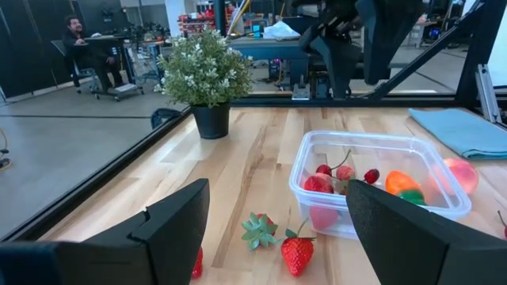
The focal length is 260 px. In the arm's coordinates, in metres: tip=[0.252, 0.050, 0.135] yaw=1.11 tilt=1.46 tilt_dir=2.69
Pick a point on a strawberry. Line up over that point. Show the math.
Strawberry: pixel (296, 248)
Where the gripper would land: below the image
Offset right in the image ≈ 0.022 m
Offset up in the image ≈ 0.093 m
Image right, in the arm's axes = (cos(yaw), sin(yaw)) = (cos(1.11), sin(1.11)) = (0.445, 0.896)
Image up, in the arm's axes = (-sin(yaw), cos(yaw)) = (-0.896, 0.445)
Move = offset right × image right + offset up × image up = 0.022 × (0.445, 0.896) + 0.093 × (-0.896, 0.445) = (-0.074, 0.061) m
Goal = tip + move = (0.252, 0.050) + (-0.074, 0.061) = (0.178, 0.111) m
Distance to move = √((-0.074)² + 0.061²) = 0.096 m
Lined up before moving (within 0.02 m)? 0.096 ≥ 0.02, so no
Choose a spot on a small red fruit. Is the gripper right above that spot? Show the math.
Small red fruit: pixel (372, 174)
Where the gripper would land: below the image
Offset right in the image ≈ 0.147 m
Offset up in the image ≈ 0.217 m
Image right, in the arm's axes = (cos(yaw), sin(yaw)) = (cos(1.11), sin(1.11)) = (0.445, 0.896)
Image up, in the arm's axes = (-sin(yaw), cos(yaw)) = (-0.896, 0.445)
Move = offset right × image right + offset up × image up = 0.147 × (0.445, 0.896) + 0.217 × (-0.896, 0.445) = (-0.129, 0.228) m
Goal = tip + move = (0.252, 0.050) + (-0.129, 0.228) = (0.123, 0.278) m
Distance to move = √((-0.129)² + 0.228²) = 0.262 m
Lined up (within 0.02 m)? 0.262 ≥ 0.02, so no
